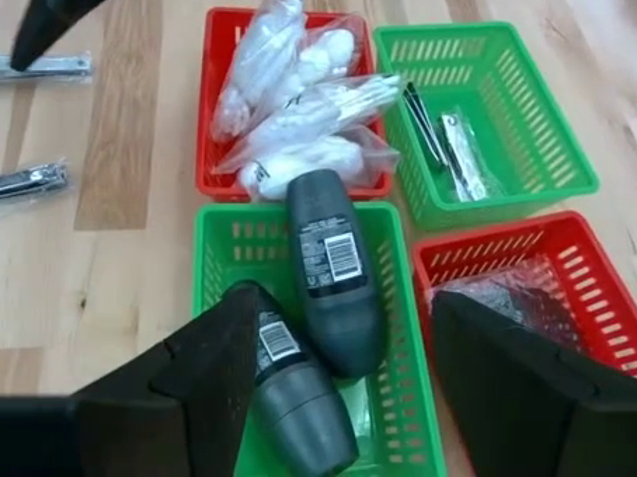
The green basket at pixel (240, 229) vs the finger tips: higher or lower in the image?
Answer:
The green basket at pixel (240, 229) is higher in the image.
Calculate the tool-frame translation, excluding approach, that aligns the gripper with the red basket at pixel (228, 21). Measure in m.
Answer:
Move the gripper 0.063m left and 0.080m up.
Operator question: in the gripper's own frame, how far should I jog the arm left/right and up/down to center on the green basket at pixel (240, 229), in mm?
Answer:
The gripper should go 45mm left and 37mm down.
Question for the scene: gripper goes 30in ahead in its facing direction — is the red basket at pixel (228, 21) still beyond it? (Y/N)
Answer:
N
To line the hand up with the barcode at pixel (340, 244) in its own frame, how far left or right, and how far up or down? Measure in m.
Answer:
It's 0.009m right and 0.034m down.
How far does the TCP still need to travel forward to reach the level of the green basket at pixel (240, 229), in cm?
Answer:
It's 14.9cm.
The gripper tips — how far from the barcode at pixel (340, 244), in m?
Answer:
0.123m away.
